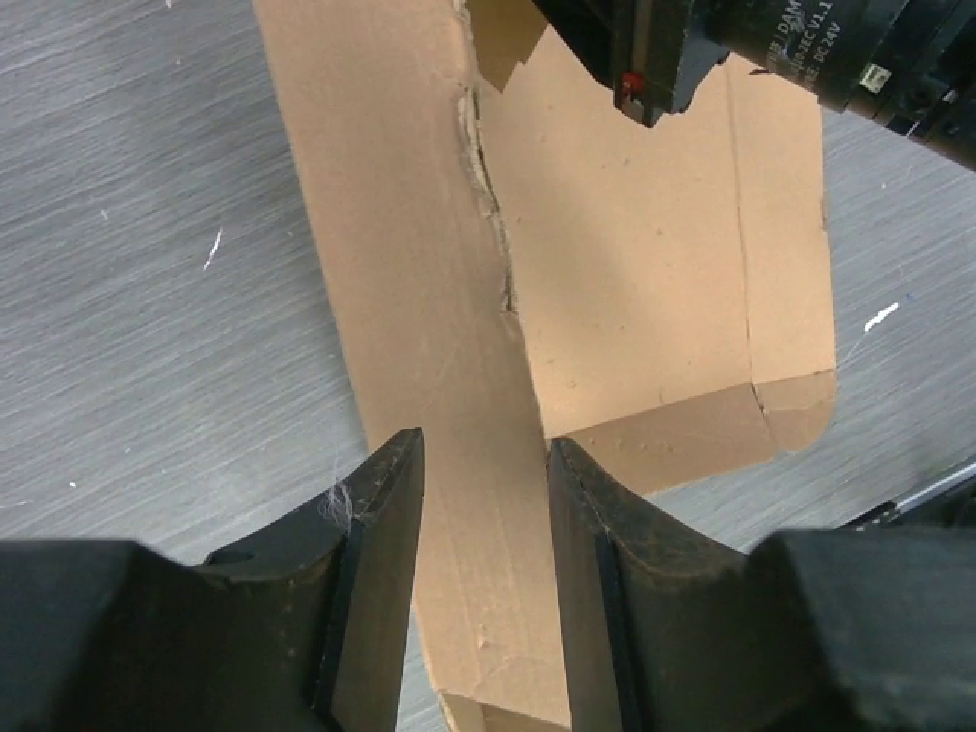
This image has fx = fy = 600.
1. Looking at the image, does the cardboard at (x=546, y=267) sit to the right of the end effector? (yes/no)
yes
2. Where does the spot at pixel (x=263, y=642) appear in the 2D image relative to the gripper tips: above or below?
below
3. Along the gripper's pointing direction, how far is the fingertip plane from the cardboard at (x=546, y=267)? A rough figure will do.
approximately 19 cm
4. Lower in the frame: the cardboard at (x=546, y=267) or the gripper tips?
the gripper tips
